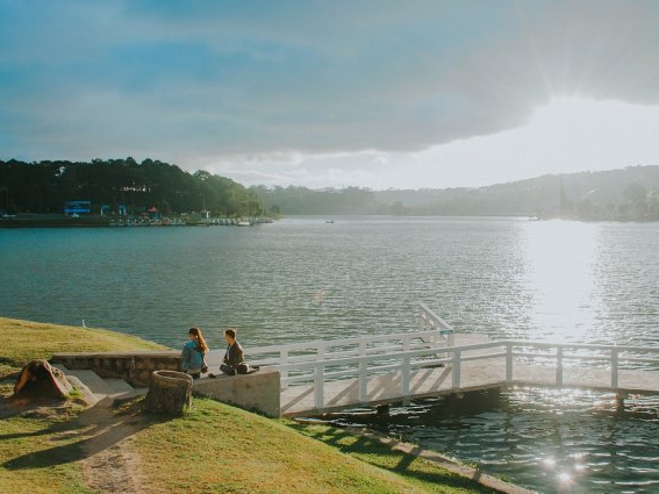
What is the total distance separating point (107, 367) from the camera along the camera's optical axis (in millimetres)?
18405

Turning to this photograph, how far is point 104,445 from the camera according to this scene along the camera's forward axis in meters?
12.2

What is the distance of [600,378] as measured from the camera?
844 inches

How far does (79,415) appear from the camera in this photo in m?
14.1

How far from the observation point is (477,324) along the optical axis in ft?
138

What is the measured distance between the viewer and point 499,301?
53173 mm

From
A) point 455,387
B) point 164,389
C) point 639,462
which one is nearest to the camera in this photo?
point 164,389

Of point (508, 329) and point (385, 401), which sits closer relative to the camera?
point (385, 401)

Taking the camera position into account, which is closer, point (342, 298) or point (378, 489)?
point (378, 489)

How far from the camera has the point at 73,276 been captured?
72.2 m

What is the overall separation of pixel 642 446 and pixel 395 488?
1020 centimetres

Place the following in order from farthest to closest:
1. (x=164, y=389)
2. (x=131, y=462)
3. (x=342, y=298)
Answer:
(x=342, y=298) → (x=164, y=389) → (x=131, y=462)

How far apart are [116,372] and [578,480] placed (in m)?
12.9

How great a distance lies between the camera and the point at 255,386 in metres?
16.2

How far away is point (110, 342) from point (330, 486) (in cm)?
1544

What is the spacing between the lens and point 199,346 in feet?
53.2

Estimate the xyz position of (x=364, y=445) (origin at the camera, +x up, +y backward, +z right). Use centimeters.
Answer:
(-500, -1570, 89)

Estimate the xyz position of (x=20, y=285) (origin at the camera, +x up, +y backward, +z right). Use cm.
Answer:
(-376, -6366, -3010)

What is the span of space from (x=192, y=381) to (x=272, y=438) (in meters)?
2.43

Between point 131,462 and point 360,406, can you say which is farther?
point 360,406

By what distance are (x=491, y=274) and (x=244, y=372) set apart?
208ft

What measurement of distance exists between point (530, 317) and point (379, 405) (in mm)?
28446

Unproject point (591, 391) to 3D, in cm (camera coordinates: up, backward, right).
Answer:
(-514, -2159, 930)
